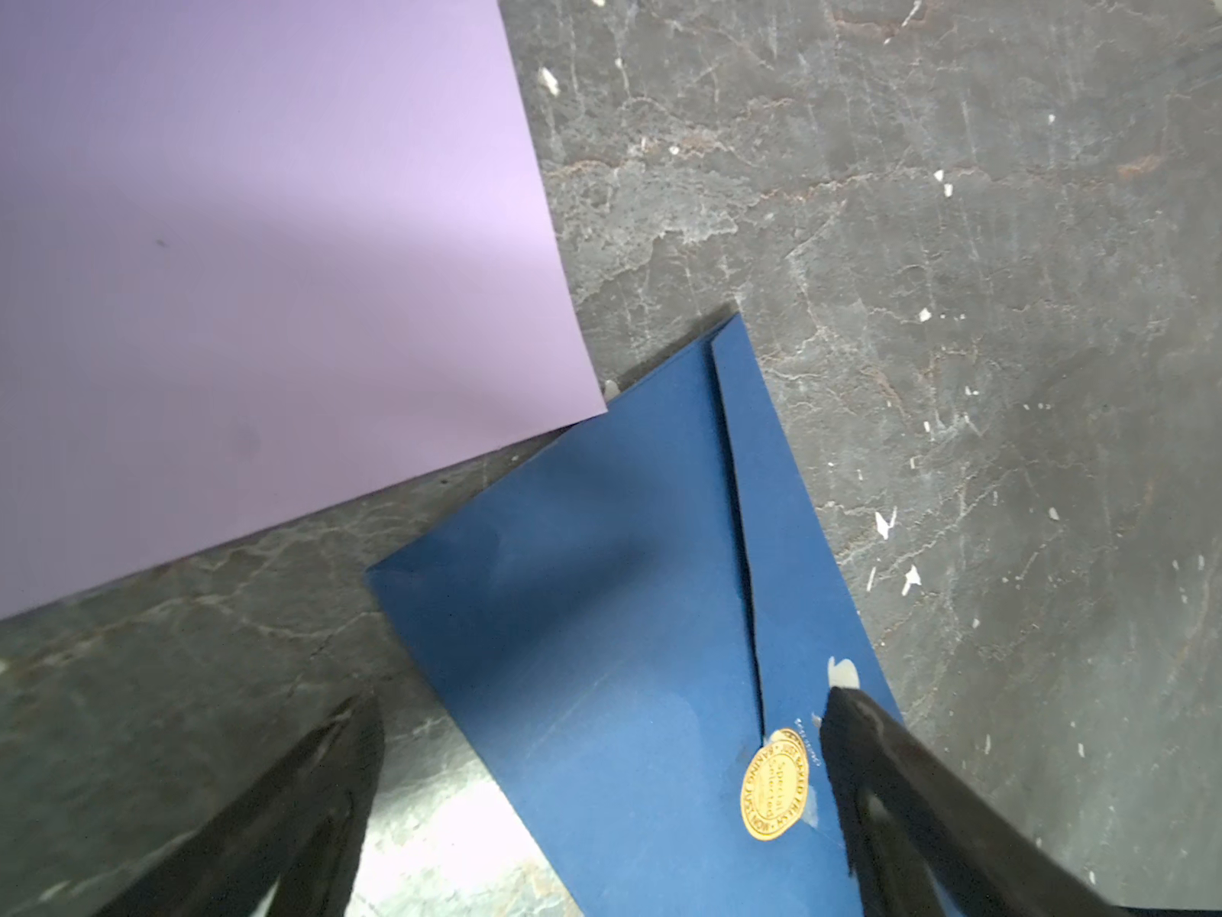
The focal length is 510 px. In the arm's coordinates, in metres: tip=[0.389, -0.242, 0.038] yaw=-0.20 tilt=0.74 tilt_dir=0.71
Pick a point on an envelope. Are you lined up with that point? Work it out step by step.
Envelope: pixel (622, 613)
Going straight down, the gripper lands at: (555, 689)
Gap right in the image ≈ 0.018 m
Gap up in the image ≈ 0.014 m
Image right, in the arm's axes = (cos(yaw), sin(yaw)) = (cos(-0.20), sin(-0.20)) = (0.980, -0.199)
Image up, in the arm's axes = (-sin(yaw), cos(yaw)) = (0.199, 0.980)
Move = gap right * image right + gap up * image up = 0.018 * (0.980, -0.199) + 0.014 * (0.199, 0.980) = (0.020, 0.010) m
Goal = tip + move = (0.389, -0.242) + (0.020, 0.010) = (0.409, -0.232) m
Distance to move = sqrt(0.020^2 + 0.010^2) = 0.022 m
Lined up (within 0.02 m)? 0.022 >= 0.02, so no
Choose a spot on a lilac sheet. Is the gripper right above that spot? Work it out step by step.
Lilac sheet: pixel (219, 291)
Going straight down, the gripper lands at: (555, 689)
Gap right in the image ≈ -0.064 m
Gap up in the image ≈ 0.074 m
Image right, in the arm's axes = (cos(yaw), sin(yaw)) = (cos(-0.20), sin(-0.20)) = (0.980, -0.199)
Image up, in the arm's axes = (-sin(yaw), cos(yaw)) = (0.199, 0.980)
Move = gap right * image right + gap up * image up = -0.064 * (0.980, -0.199) + 0.074 * (0.199, 0.980) = (-0.048, 0.085) m
Goal = tip + move = (0.389, -0.242) + (-0.048, 0.085) = (0.341, -0.157) m
Distance to move = sqrt((-0.048)^2 + 0.085^2) = 0.098 m
Lined up (within 0.02 m)? 0.098 >= 0.02, so no
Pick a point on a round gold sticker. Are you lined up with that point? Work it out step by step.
Round gold sticker: pixel (774, 785)
Going straight down, the gripper lands at: (555, 689)
Gap right in the image ≈ 0.068 m
Gap up in the image ≈ -0.036 m
Image right, in the arm's axes = (cos(yaw), sin(yaw)) = (cos(-0.20), sin(-0.20)) = (0.980, -0.199)
Image up, in the arm's axes = (-sin(yaw), cos(yaw)) = (0.199, 0.980)
Move = gap right * image right + gap up * image up = 0.068 * (0.980, -0.199) + (-0.036) * (0.199, 0.980) = (0.059, -0.049) m
Goal = tip + move = (0.389, -0.242) + (0.059, -0.049) = (0.448, -0.291) m
Distance to move = sqrt(0.059^2 + (-0.049)^2) = 0.077 m
Lined up (within 0.02 m)? 0.077 >= 0.02, so no
